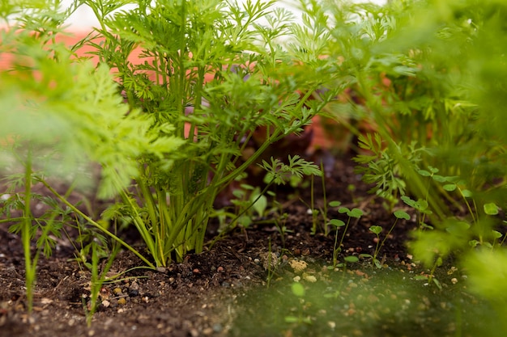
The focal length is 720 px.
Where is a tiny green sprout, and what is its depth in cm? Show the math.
Position in the image: (341, 224)
Edge pixels: (333, 267), (346, 207)
Size in the image = sqrt((346 - 333)^2 + (267 - 207)^2) = 61 px
Physical size ≈ 5.1 cm
Depth = focal length * physical size / size in the image = 720 * 5.1 / 61 = 60.2 cm
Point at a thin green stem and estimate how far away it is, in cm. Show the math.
Position in the image: (95, 224)
Edge pixels: (40, 180), (154, 267)
Size in the image = sqrt((154 - 40)^2 + (267 - 180)^2) = 143 px
Physical size ≈ 10.8 cm
Depth = focal length * physical size / size in the image = 720 * 10.8 / 143 = 54.4 cm
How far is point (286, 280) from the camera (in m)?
0.55
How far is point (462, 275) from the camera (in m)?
0.57
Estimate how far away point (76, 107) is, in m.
0.43
